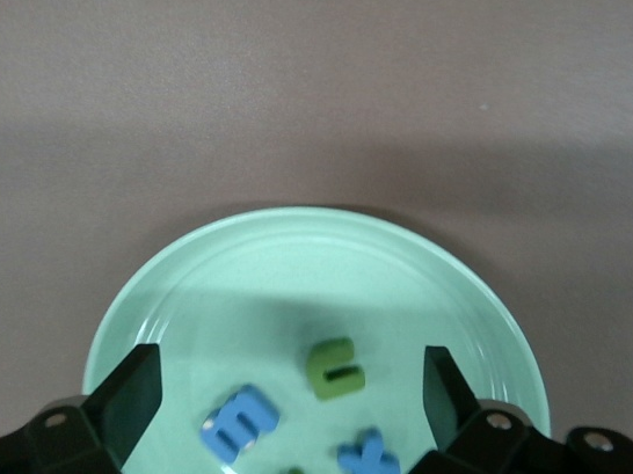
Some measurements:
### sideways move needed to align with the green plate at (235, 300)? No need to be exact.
Left: 3cm.

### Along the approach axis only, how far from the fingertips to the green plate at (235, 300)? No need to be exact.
4cm.

